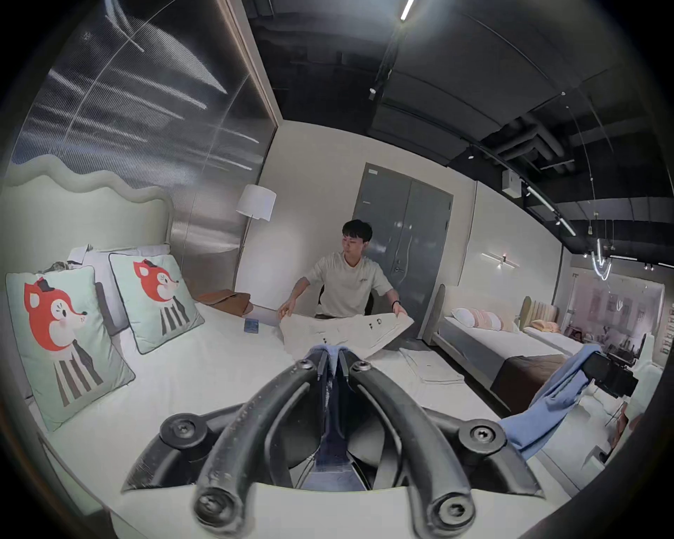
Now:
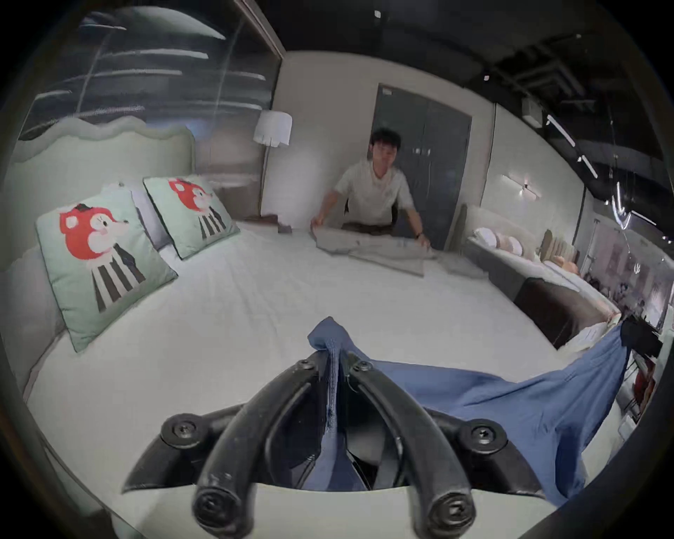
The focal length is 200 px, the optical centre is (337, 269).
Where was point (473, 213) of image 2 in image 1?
[451, 292]
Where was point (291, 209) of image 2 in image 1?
[266, 286]
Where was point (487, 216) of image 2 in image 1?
[465, 294]
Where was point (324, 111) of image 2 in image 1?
[310, 185]
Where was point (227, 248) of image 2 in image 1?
[187, 348]
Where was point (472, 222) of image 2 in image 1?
[450, 302]
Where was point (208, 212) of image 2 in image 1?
[171, 302]
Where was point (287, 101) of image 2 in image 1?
[277, 170]
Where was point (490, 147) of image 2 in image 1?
[470, 223]
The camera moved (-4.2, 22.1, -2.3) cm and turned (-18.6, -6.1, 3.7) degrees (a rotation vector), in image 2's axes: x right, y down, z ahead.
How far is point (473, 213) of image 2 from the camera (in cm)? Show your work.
Match in image 1: (451, 292)
Lens distortion: too large to triangulate
Depth ≈ 237.5 cm
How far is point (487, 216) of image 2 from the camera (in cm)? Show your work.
Match in image 1: (465, 294)
Lens distortion: too large to triangulate
Depth ≈ 237.4 cm
